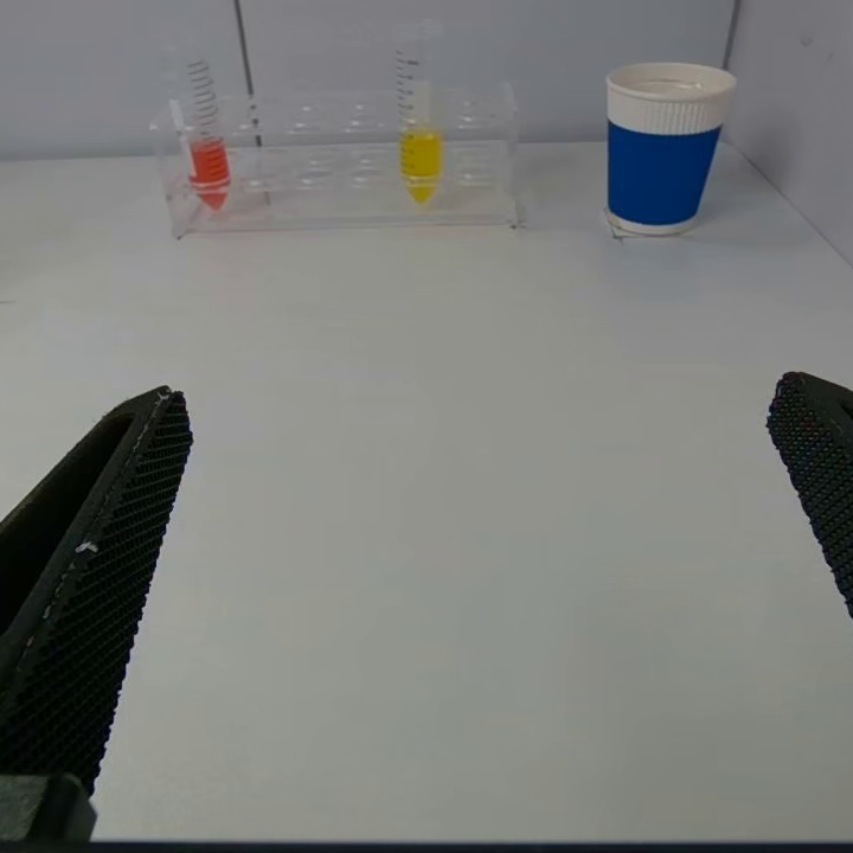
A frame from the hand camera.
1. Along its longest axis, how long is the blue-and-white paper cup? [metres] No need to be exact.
I make the blue-and-white paper cup about 0.11 metres.
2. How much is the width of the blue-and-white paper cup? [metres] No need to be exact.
Around 0.06 metres across.
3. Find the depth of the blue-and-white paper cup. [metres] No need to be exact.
I'd estimate 0.44 metres.
